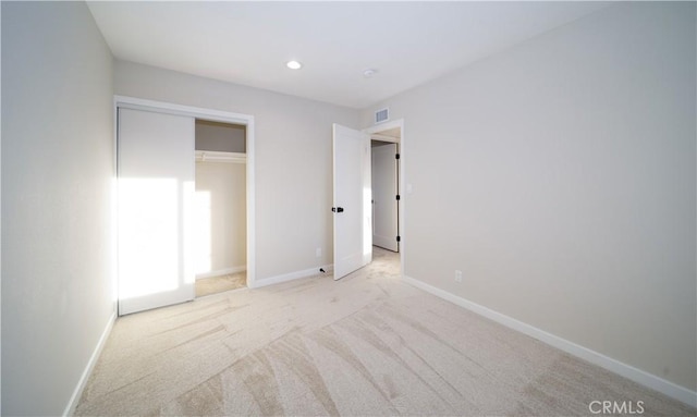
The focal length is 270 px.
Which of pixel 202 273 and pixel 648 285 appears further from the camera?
pixel 202 273

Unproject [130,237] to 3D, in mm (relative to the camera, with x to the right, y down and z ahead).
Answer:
(-2216, 298, 2697)

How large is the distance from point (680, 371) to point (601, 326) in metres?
0.39

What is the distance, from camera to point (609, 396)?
1.64m

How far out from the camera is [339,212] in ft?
12.1

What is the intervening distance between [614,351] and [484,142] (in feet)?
6.28

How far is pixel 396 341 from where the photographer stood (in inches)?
86.6

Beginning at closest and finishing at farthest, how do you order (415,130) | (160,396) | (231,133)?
(160,396)
(415,130)
(231,133)

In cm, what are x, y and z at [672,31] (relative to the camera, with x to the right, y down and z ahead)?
(198, -108, 162)

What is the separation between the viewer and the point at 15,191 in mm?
1060

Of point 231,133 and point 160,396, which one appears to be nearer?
point 160,396

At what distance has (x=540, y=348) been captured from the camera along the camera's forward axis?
212 centimetres

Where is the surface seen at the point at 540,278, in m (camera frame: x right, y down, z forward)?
(1.64, 0.59, 2.26)

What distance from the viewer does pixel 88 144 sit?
6.13 feet

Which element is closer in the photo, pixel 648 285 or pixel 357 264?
pixel 648 285

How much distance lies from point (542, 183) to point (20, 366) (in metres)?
3.28

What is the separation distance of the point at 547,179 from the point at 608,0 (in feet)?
4.07

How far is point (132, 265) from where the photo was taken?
271 centimetres

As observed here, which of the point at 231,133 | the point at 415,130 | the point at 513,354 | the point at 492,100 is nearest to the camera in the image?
the point at 513,354

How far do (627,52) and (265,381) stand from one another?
3266 mm

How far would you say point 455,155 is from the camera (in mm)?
2926

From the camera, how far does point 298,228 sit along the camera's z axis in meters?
3.79

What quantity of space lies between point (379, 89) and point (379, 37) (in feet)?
3.93
